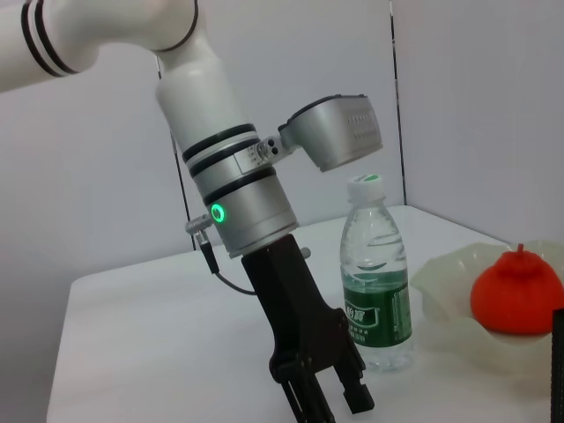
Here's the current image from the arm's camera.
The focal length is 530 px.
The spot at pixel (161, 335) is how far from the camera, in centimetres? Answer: Measured from the camera, the spot at pixel (161, 335) is 62 centimetres away.
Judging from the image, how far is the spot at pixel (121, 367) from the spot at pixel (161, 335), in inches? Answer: Measured in 3D, the distance from the spot at pixel (121, 367) to the spot at pixel (161, 335) is 3 inches.
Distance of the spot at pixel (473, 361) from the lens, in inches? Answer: Looking through the camera, the spot at pixel (473, 361) is about 19 inches away.
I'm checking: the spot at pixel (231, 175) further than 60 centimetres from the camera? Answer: no
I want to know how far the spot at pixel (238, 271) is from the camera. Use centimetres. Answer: Along the camera's viewing axis, the spot at pixel (238, 271) is 78 centimetres out.
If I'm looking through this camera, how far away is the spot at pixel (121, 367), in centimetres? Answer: The distance between the lens and the spot at pixel (121, 367) is 56 centimetres.
